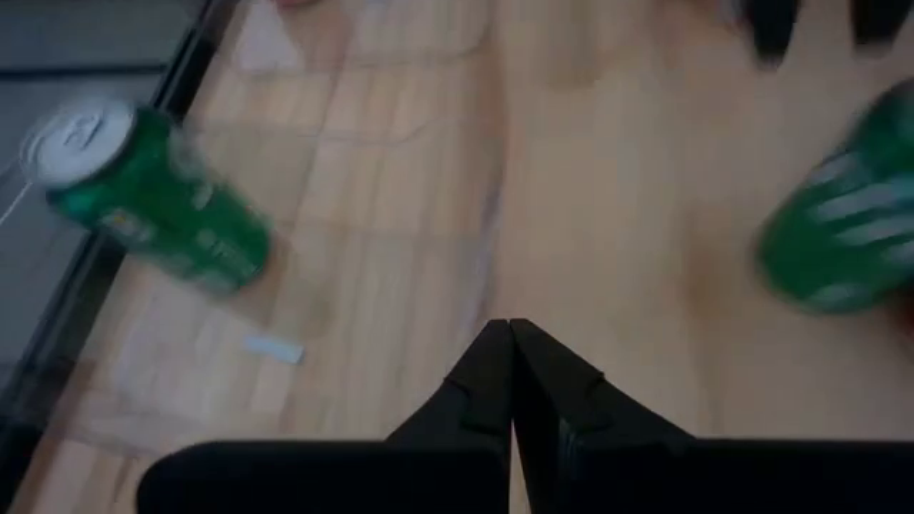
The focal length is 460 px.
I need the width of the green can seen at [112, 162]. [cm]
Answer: 6.0 cm
